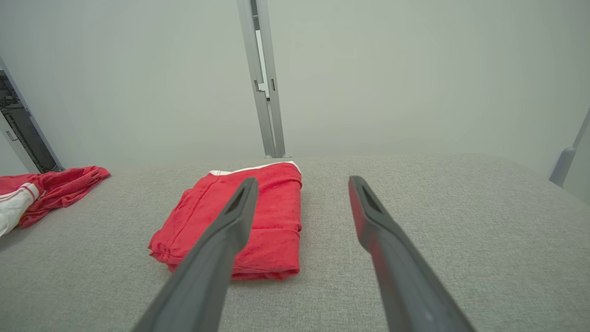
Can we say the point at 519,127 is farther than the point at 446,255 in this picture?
Yes

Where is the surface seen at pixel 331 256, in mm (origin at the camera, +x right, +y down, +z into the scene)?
(40, 101, 253)

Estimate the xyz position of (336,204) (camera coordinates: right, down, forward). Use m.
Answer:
(0.059, 0.056, 0.329)

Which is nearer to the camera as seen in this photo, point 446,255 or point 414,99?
point 446,255

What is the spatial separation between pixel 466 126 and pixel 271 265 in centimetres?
76.5

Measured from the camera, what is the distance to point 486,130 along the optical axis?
696mm

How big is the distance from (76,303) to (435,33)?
2.862 ft

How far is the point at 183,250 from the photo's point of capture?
0.732ft

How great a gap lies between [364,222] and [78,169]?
1.978ft

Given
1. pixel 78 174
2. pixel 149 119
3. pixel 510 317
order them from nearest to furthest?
pixel 510 317 < pixel 78 174 < pixel 149 119

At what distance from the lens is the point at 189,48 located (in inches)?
27.66

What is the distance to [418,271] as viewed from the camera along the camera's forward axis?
0.206ft

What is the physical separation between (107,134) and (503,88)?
137.4 cm

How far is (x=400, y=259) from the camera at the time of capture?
2.65 inches

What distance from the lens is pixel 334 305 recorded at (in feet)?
0.680

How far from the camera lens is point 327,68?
679mm

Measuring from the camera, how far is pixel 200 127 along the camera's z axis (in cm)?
82.1

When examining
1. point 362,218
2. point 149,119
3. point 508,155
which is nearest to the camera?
point 362,218

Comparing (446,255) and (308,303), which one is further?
(446,255)

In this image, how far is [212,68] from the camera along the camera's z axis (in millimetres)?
723

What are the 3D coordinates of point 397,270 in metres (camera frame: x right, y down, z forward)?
(0.029, 0.030, 0.065)

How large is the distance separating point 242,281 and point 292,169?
149 mm

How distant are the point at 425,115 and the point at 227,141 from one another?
0.663 meters
